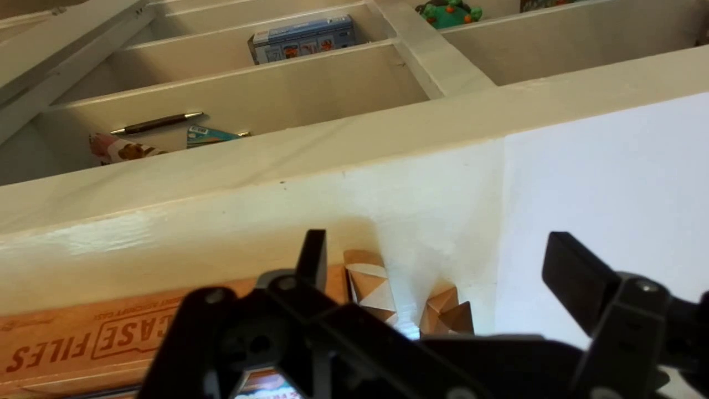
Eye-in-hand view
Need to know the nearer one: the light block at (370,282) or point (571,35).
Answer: light block at (370,282)
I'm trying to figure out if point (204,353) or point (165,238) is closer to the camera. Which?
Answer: point (204,353)
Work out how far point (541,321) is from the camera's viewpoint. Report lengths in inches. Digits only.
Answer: 13.5
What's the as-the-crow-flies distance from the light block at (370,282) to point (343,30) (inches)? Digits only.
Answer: 24.3
